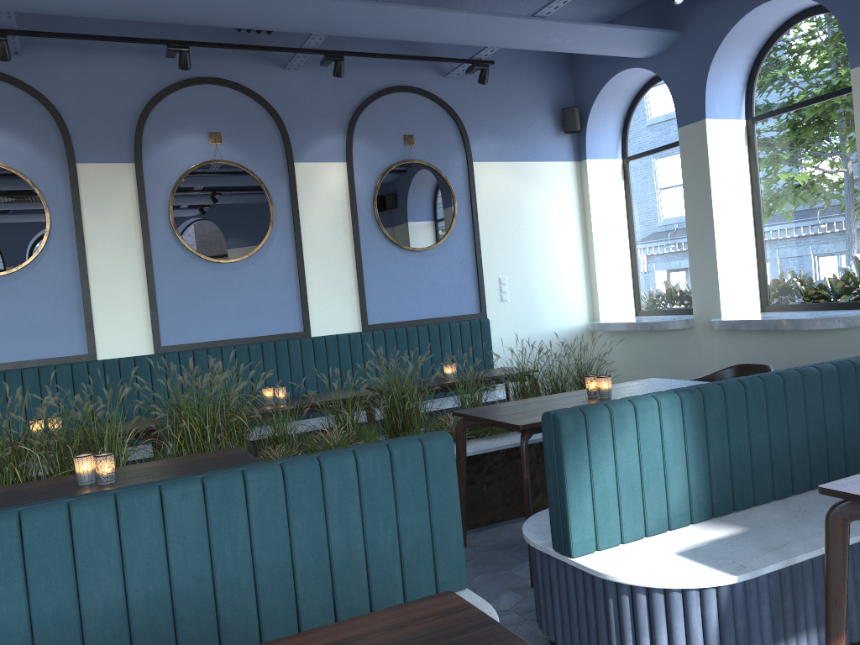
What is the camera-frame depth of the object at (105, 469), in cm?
303.1
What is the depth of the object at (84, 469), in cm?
305.8
